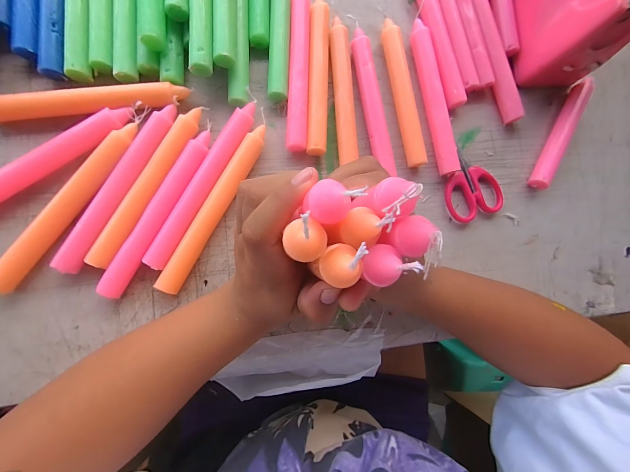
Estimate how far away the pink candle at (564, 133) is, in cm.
30.6
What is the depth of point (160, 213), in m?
0.233
